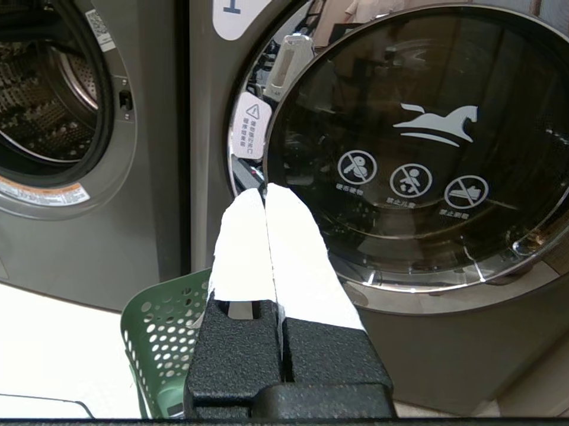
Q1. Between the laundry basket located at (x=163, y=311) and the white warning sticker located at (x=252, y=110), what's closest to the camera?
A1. The white warning sticker, I think.

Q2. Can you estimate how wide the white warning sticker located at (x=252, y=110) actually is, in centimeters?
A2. Best guess: 5.0 cm.

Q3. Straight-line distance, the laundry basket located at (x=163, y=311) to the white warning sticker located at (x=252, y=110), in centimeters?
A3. 40.2 cm or so.

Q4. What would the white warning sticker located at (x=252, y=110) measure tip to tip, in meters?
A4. About 0.094 m.

